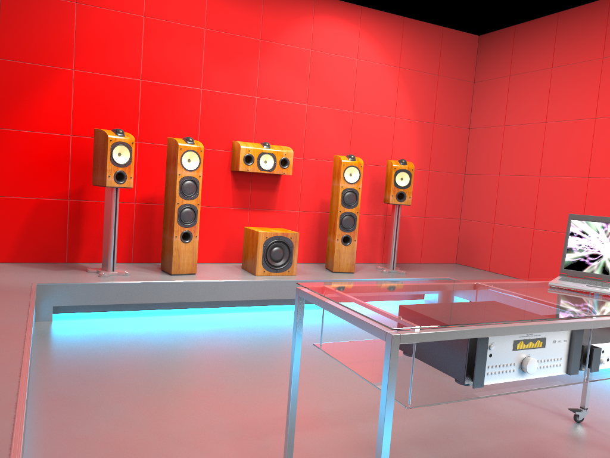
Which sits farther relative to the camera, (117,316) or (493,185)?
(493,185)

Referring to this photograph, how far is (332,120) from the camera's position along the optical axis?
507cm

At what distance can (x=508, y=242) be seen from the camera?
528cm

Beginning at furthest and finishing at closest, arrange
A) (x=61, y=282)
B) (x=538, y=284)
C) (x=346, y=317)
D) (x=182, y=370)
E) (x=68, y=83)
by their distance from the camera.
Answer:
(x=68, y=83) → (x=61, y=282) → (x=182, y=370) → (x=538, y=284) → (x=346, y=317)

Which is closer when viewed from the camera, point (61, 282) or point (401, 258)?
point (61, 282)

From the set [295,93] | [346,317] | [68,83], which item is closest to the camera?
[346,317]

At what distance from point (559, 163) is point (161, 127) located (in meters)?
3.53

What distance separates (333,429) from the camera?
222 cm

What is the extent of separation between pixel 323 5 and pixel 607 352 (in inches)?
162

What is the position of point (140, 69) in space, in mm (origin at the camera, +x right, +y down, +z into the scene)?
(-1329, -1286, 4264)

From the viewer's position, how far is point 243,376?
2.74 meters

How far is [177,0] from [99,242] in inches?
81.7

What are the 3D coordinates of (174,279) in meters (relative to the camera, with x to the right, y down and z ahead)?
(-0.95, 0.37, 3.84)

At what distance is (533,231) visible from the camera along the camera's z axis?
5016mm

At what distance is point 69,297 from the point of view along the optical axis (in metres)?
3.49

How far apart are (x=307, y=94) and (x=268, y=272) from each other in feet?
5.76

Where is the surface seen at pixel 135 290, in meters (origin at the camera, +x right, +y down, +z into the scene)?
(-1.18, 0.43, 3.67)

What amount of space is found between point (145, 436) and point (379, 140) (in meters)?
3.94

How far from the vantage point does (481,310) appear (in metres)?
1.54

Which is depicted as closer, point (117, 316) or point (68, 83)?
point (117, 316)

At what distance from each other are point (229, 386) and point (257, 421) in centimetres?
39

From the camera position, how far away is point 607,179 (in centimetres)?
436

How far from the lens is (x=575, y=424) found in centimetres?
246
